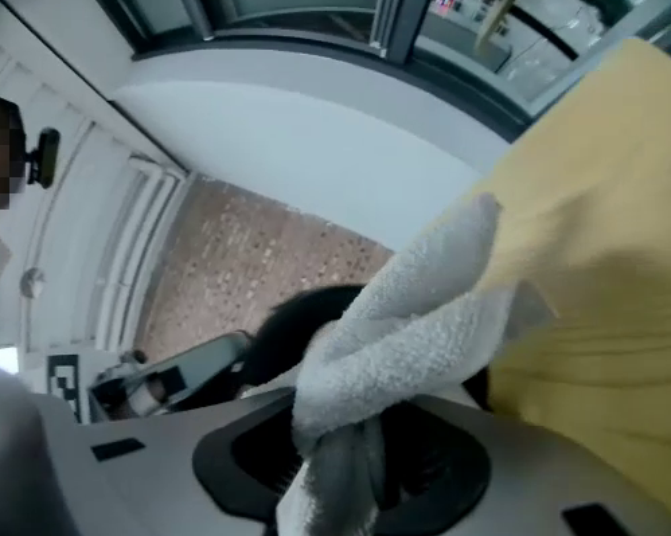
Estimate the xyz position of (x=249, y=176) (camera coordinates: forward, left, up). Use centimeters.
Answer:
(139.4, 63.0, 67.9)

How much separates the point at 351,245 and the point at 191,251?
4.593 ft

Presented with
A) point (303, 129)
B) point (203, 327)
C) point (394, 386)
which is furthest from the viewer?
point (203, 327)

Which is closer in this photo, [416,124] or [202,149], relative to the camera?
[416,124]

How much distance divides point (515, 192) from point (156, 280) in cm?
234.6

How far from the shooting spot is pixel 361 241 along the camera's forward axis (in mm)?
1643

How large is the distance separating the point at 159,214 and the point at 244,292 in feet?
3.405

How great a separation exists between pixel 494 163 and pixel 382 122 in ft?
1.303

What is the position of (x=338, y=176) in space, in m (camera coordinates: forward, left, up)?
(0.972, -0.011, 0.453)

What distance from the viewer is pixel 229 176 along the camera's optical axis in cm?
153.7

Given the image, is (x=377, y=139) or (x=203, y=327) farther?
(x=203, y=327)

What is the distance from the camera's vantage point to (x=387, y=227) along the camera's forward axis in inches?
51.05

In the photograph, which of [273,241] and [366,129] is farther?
[273,241]

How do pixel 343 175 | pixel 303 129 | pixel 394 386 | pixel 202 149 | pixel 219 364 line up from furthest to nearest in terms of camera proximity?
pixel 202 149 → pixel 343 175 → pixel 303 129 → pixel 219 364 → pixel 394 386

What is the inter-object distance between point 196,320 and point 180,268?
492 millimetres

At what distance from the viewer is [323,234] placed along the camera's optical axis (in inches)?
64.80

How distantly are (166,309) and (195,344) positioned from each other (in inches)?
17.24

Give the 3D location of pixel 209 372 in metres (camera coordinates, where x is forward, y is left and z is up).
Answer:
(0.123, 0.093, -0.074)

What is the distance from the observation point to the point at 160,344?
148.3 cm

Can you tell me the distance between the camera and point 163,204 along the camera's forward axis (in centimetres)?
144.2

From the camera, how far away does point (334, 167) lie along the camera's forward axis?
0.909 meters

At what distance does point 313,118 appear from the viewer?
2.139 ft

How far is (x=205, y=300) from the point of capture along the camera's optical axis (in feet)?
5.116
